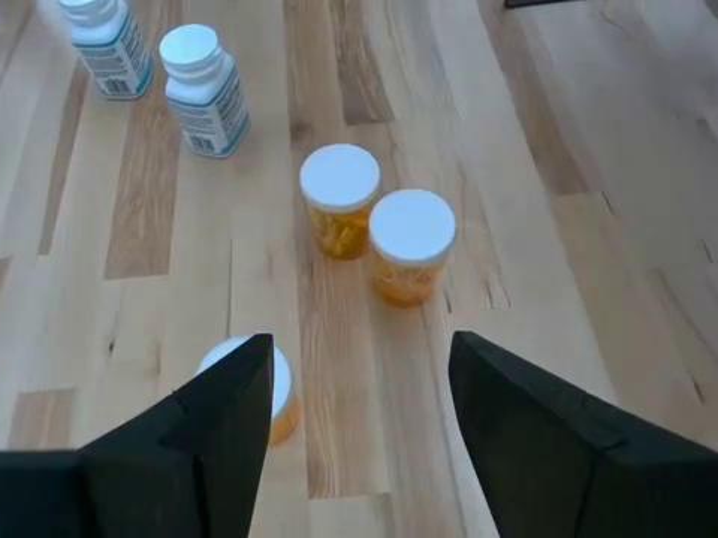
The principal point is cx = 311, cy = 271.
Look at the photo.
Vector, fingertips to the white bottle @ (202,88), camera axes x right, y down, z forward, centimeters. (-8.8, -14.2, 21.6)
